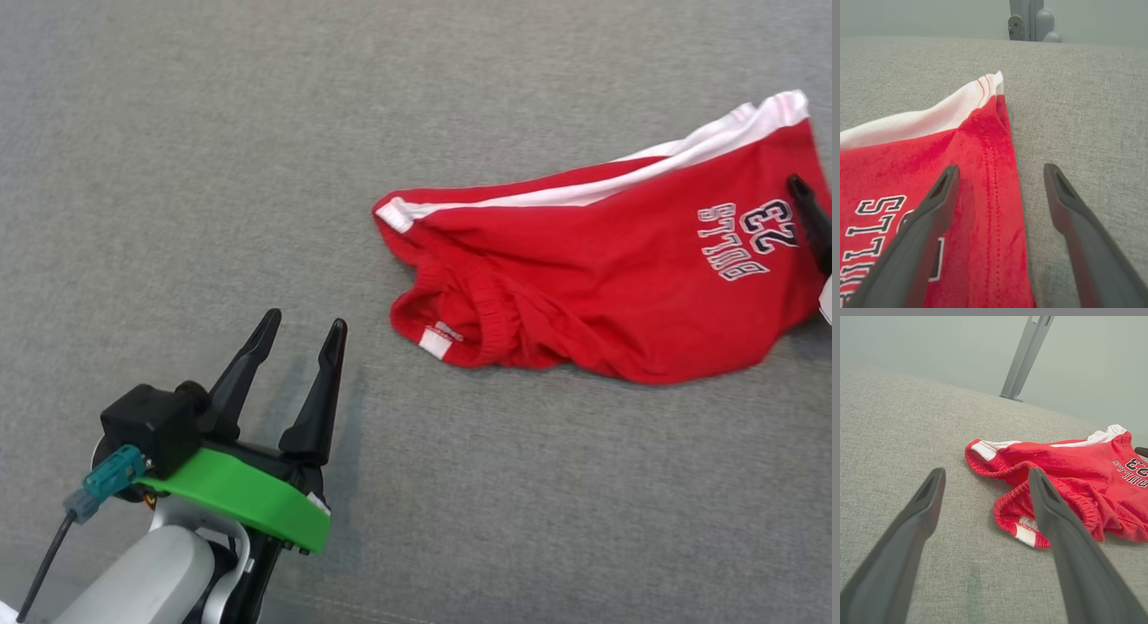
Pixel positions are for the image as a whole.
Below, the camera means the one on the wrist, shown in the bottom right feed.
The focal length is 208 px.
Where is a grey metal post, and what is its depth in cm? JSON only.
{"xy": [1025, 356], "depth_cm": 64.0}
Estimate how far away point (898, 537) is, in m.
0.07
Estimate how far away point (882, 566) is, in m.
0.06
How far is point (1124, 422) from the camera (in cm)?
82.8
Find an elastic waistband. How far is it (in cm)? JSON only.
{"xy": [1015, 517], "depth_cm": 19.2}
